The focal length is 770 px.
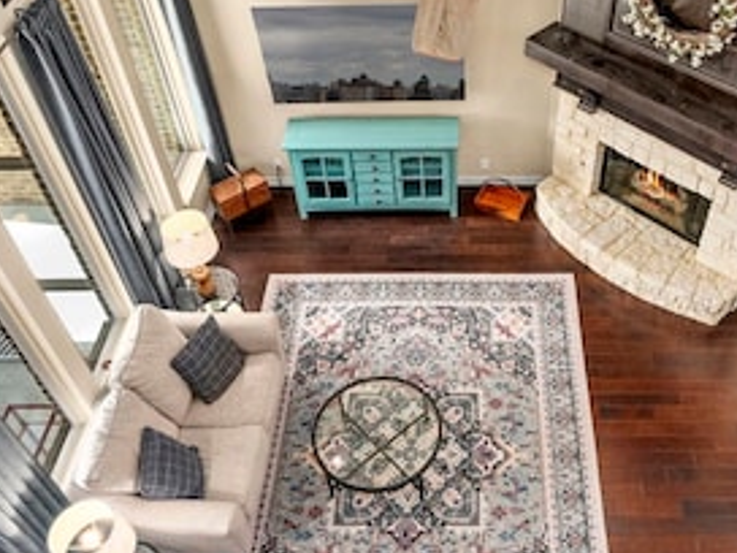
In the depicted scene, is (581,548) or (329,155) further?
(329,155)

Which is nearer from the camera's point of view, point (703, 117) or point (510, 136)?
point (703, 117)

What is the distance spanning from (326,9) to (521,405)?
3447 millimetres

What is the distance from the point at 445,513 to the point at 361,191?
9.90ft

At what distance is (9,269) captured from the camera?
14.3ft

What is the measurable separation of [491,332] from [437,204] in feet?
4.85

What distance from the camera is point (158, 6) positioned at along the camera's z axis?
20.3 feet

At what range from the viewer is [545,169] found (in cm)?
711

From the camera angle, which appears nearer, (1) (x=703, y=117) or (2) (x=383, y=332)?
(1) (x=703, y=117)

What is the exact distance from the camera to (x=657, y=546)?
4.70 metres

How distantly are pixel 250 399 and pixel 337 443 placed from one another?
0.66 m

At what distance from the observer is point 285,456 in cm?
541

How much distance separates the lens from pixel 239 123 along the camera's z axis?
711cm

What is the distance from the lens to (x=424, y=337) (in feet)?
19.8

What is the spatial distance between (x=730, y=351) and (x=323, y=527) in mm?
3260

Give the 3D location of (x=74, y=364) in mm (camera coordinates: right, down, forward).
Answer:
(-1812, 542, 5127)

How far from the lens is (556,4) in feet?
19.4

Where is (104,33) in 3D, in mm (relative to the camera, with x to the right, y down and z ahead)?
(-1802, -1694, 5545)

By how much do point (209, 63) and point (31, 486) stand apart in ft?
12.5

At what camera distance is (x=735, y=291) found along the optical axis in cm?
568

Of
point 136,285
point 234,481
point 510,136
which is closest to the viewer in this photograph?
point 234,481

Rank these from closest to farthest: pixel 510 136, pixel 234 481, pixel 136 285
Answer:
pixel 234 481 < pixel 136 285 < pixel 510 136

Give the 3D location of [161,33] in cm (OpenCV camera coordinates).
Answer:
(-164, -197, 639)
